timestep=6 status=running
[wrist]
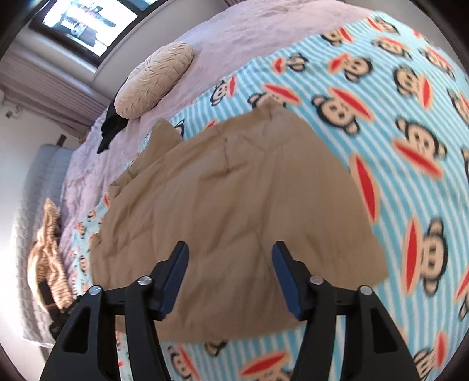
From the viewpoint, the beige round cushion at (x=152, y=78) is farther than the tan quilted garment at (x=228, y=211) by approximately 9.8 in.
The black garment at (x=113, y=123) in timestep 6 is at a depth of 25.8 in.
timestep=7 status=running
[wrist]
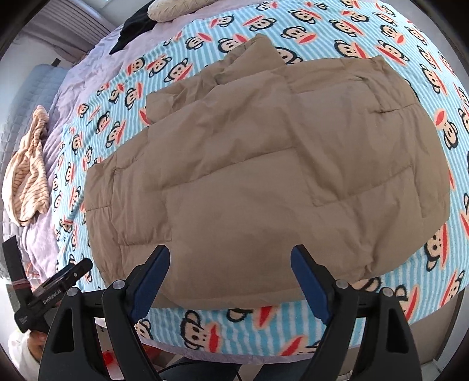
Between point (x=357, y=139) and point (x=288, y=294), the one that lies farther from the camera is point (x=288, y=294).
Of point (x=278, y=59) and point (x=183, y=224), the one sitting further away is point (x=278, y=59).
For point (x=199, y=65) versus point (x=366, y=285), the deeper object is point (x=199, y=65).
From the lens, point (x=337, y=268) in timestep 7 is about 5.1 in away.
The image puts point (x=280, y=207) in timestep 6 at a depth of 6.1 in.
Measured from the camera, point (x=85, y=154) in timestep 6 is 36.6 in away.
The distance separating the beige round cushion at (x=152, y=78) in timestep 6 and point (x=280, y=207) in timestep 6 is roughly 21.0 in.
